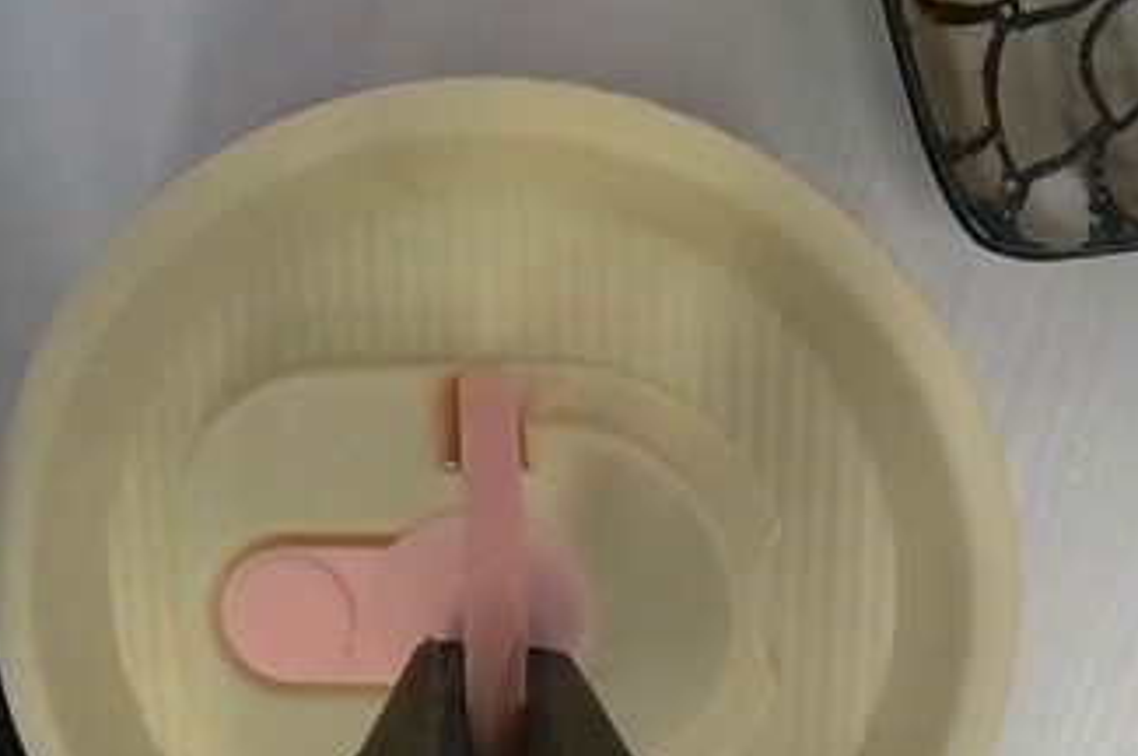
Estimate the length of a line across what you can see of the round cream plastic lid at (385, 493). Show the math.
True size: about 11.1 cm
Edges: (2, 490), (1007, 500)
Size in the image = sqrt((1007 - 2)^2 + (500 - 490)^2) = 1005 px
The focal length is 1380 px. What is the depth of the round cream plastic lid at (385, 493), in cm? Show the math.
Distance from the camera = focal length * true size / size in the image = 1380 * 11.1 / 1005 = 15.2 cm
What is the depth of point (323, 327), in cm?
15.1
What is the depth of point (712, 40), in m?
0.195
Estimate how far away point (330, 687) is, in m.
0.156
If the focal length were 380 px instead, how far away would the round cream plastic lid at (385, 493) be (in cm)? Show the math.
Distance from the camera = focal length * true size / size in the image = 380 * 11.1 / 1005 = 4.2 cm
